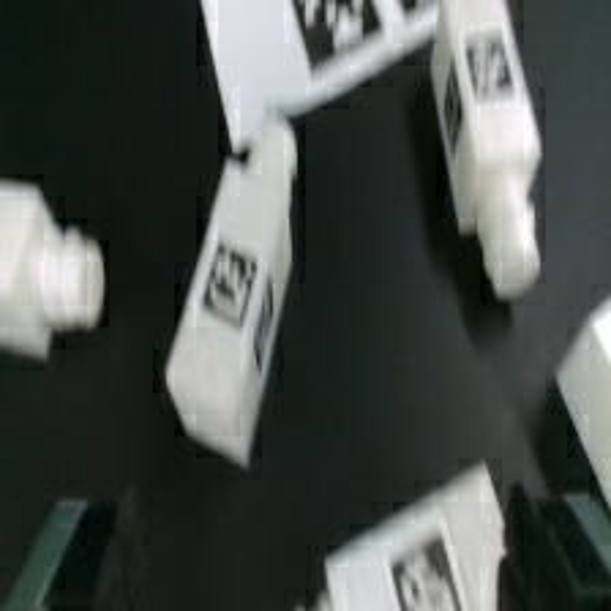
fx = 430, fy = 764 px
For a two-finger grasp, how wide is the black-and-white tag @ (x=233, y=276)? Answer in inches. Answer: 0.7
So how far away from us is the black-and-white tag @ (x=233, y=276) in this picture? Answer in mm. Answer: 183
